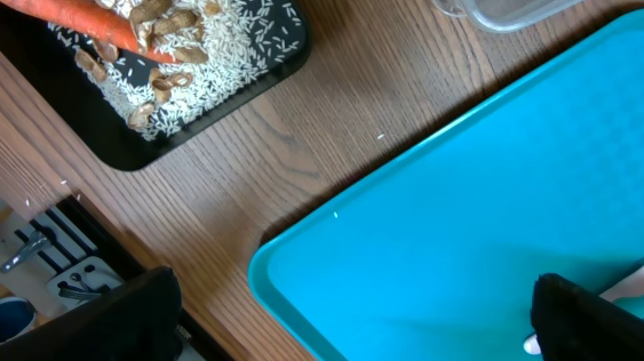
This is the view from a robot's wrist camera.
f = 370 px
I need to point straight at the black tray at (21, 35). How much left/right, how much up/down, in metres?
left: 0.249 and up: 0.033
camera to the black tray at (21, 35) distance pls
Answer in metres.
0.273
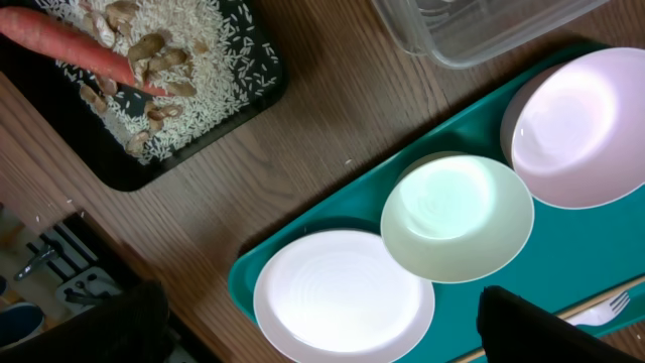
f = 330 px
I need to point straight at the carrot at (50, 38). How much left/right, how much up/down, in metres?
left: 0.211 and up: 0.062
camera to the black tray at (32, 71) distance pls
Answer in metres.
0.272
